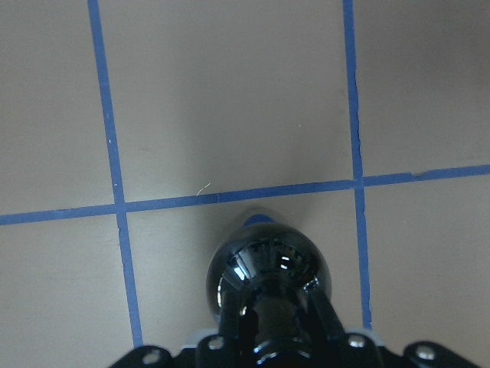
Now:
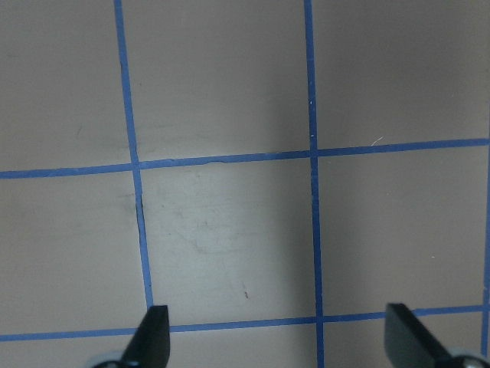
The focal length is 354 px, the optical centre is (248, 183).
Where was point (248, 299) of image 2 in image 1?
out of view
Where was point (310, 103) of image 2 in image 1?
[109, 142]
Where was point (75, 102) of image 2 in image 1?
out of view
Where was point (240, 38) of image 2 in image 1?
[9, 62]
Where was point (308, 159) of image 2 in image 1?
[114, 215]
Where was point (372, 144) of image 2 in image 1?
[197, 193]
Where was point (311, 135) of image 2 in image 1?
[114, 184]
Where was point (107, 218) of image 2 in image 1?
out of view
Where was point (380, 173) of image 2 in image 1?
[212, 230]
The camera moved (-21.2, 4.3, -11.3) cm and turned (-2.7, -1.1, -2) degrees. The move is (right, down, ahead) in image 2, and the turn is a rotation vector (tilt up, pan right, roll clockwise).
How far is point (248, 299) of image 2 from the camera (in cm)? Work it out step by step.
In image 1: out of view, so can't triangulate
Depth by eye ~ 50.6 cm
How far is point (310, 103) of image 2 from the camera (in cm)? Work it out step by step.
In image 1: (109, 142)
Lens distortion: small
Without the rotation = (109, 142) rotated by (2.7, 1.1, 2) degrees = (118, 121)
Shift in x = 118 - 310 = -192 px
Pixels from centre = 118 - 248 = -130 px
Depth = (focal length * move right - pixels from centre * move ahead) / shift = (354 * (-21.2) - (-130) * (-11.3)) / (-192) = (-7504.8 - 1469) / (-192) = -8973.8 / (-192) = 46.7 cm
